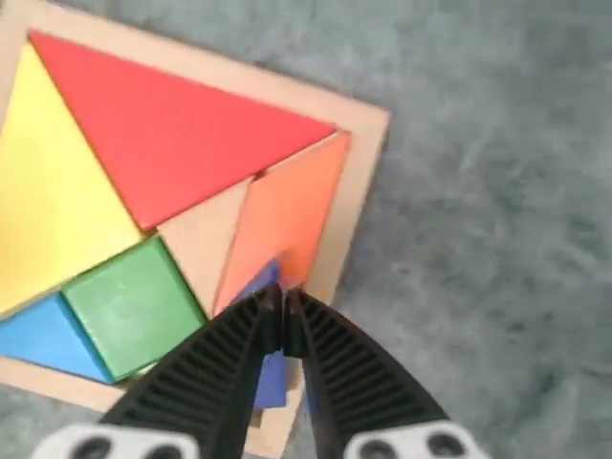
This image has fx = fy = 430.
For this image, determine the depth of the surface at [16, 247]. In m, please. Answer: Approx. 0.137 m.
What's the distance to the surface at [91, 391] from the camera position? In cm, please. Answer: Approx. 14.3 cm.
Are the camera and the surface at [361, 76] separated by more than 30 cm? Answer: No.
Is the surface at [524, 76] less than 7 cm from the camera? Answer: No.
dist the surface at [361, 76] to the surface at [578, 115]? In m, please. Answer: Approx. 0.071 m.
